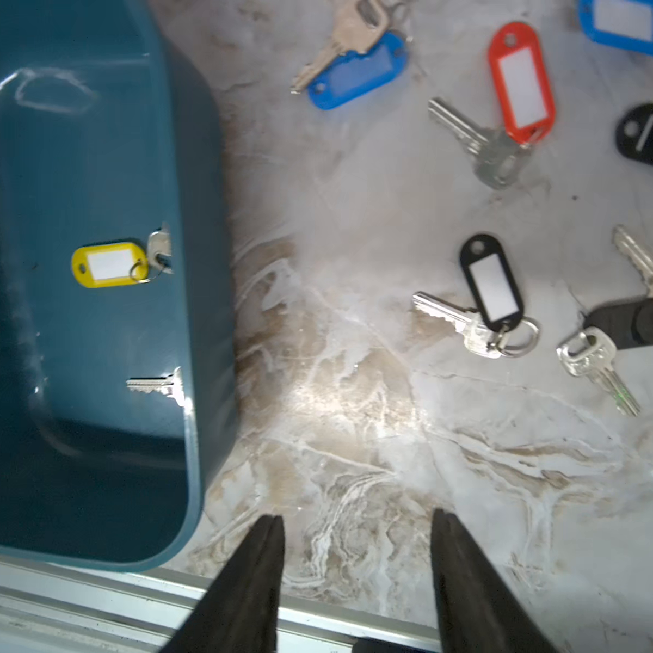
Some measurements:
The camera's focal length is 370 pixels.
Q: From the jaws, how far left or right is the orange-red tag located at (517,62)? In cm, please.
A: right by 6.9cm
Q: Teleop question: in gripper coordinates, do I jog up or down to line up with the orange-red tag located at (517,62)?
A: up
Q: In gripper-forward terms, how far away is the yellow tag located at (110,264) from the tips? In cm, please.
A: approximately 13.7cm
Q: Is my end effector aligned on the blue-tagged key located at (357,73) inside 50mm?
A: no
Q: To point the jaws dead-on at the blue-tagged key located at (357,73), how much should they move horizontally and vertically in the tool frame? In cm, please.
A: left by 0.3cm and up by 10.9cm
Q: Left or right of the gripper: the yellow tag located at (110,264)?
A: left
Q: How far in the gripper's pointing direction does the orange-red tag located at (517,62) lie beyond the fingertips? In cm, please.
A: approximately 13.4cm
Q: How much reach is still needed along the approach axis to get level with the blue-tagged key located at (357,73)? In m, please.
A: approximately 0.141m
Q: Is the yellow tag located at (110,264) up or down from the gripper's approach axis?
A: up
